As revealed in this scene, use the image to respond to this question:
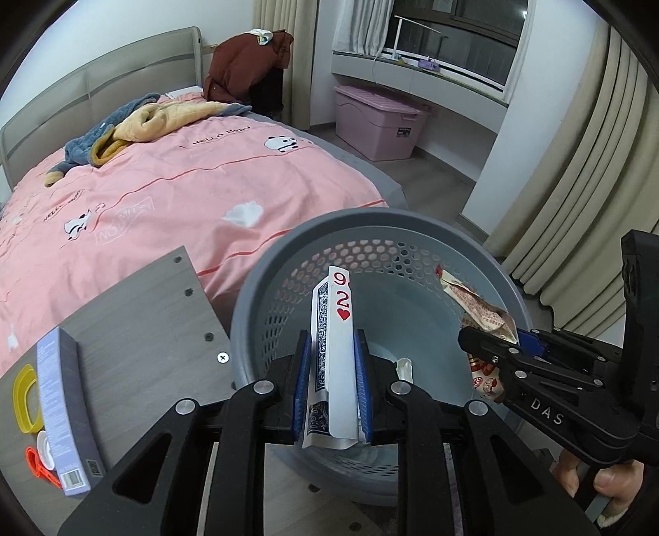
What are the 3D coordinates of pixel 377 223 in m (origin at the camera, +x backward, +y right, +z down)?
(-0.258, 0.048, -0.061)

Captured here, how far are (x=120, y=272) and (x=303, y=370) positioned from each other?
0.371 metres

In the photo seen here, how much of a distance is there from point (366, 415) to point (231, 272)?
12.51 inches

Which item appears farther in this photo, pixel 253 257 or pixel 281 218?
pixel 281 218

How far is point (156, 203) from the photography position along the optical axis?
348 millimetres

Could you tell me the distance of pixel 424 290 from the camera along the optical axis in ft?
1.004

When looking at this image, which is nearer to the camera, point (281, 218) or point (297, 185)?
point (281, 218)

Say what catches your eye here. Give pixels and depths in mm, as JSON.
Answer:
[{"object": "bed", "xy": [164, 173], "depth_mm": 389}, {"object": "wooden tabletop", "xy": [139, 313], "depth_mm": 183}]

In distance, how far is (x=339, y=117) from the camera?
1717mm

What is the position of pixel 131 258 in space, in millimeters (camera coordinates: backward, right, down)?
(-302, -308, -36)

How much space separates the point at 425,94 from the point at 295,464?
5.799 feet

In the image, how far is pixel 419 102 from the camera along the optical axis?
59.69 inches

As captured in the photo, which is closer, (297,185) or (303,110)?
(297,185)

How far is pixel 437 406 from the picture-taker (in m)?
0.066

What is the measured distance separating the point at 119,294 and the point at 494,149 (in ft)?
4.632

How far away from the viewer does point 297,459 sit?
11.8cm

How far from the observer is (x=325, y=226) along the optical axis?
23.7cm

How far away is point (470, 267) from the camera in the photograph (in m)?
0.245
